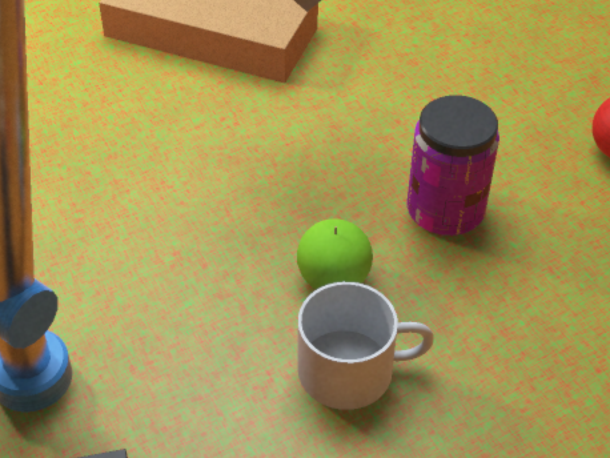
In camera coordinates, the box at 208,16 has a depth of 1363 mm.
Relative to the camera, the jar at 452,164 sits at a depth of 1119 mm.
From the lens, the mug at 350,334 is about 1116 mm away.
